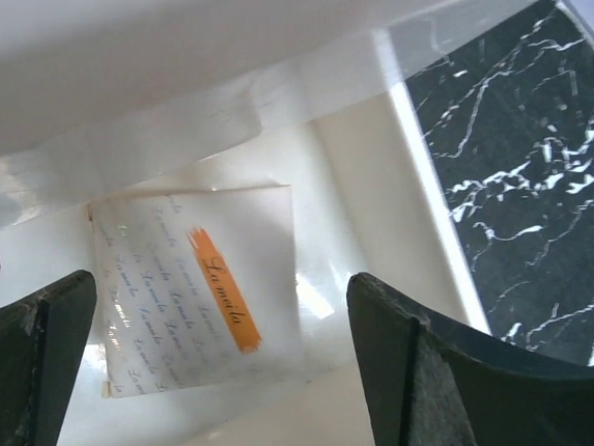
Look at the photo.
Q1. Who's closer to the camera, the surface at (278, 434) or the surface at (434, 409)?
1: the surface at (434, 409)
2: the surface at (278, 434)
A1. 1

Q2. How do the surface at (156, 391) and the surface at (587, 120) compare, which is closer to the camera?
1: the surface at (587, 120)
2: the surface at (156, 391)
A2. 2

Q3. Tell me which of the surface at (145, 365) and the surface at (532, 54) is more distant from the lens.
1: the surface at (532, 54)
2: the surface at (145, 365)
A3. 1

Q4. How far from the camera would you say the surface at (194, 186) is?
1: 0.18 m
2: 0.10 m
A4. 1

